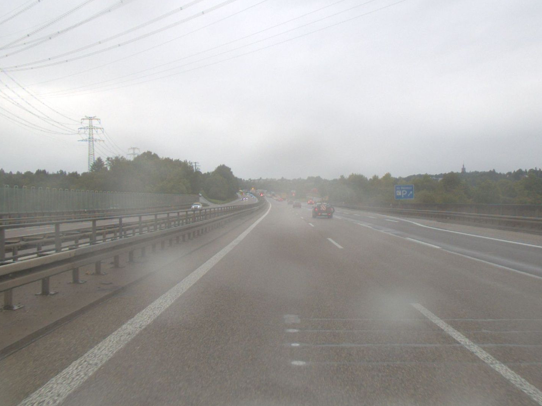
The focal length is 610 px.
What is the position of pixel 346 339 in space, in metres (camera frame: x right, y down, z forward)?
(0.87, 1.50, 7.02)

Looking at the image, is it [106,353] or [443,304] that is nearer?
[106,353]

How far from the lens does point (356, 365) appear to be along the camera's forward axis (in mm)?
5849

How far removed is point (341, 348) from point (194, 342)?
163 centimetres

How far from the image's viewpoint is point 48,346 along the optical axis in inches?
264

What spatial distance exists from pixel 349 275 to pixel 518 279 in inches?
139

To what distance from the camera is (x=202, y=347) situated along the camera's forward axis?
21.6 ft

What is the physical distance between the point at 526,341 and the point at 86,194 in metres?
78.0

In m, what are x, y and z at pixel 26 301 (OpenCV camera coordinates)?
(-3.55, 1.36, 9.05)

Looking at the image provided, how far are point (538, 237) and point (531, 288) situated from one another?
60.8ft

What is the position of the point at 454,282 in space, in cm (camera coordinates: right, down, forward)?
(365, 151, 1203)

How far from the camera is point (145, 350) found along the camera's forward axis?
652cm

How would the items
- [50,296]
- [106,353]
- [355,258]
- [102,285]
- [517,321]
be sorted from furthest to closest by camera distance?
1. [355,258]
2. [102,285]
3. [50,296]
4. [517,321]
5. [106,353]

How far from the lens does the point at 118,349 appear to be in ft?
21.4

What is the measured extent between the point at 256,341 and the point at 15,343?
2513 mm

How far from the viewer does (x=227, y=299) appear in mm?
9912

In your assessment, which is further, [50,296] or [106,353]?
[50,296]

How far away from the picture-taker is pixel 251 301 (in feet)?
32.2

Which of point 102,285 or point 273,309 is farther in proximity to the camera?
point 102,285

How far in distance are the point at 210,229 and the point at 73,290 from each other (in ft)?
67.8

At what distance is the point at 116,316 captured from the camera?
8.46 m

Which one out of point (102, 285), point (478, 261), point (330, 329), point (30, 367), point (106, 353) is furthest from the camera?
point (478, 261)

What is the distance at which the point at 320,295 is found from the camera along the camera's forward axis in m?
10.2
